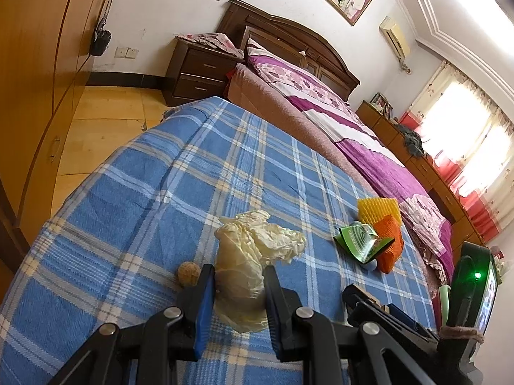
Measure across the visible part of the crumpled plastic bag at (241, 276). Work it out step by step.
True size ≈ 6.4 cm
Edges: (220, 320), (268, 221)
Size in the image = √((268 - 220)² + (320 - 221)²) = 110 px
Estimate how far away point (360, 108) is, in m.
2.86
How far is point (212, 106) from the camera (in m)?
0.34
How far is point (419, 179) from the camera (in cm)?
226.9
